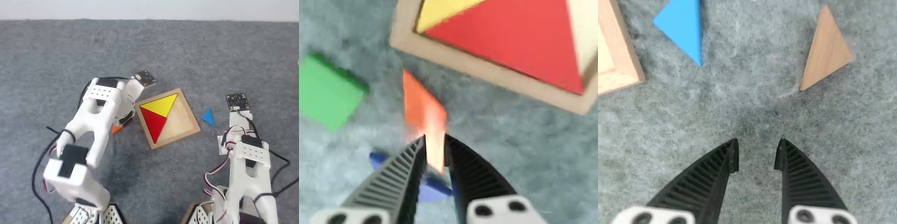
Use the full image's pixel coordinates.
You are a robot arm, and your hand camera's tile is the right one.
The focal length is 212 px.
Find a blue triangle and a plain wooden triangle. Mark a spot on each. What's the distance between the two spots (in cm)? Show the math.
Blue triangle: pixel (682, 25), depth ≈ 11.7 cm
Plain wooden triangle: pixel (827, 47), depth ≈ 12.2 cm
Difference in the image plane ≈ 8.1 cm
Depth difference = 12.2 - 11.7 = 0.5 cm
Straight-line distance = √(difference in the image plane² + depth difference²) = √(8.1² + 0.5²) = 8.1 cm
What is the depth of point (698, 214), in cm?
7.7
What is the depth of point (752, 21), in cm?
12.6
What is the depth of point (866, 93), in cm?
13.8
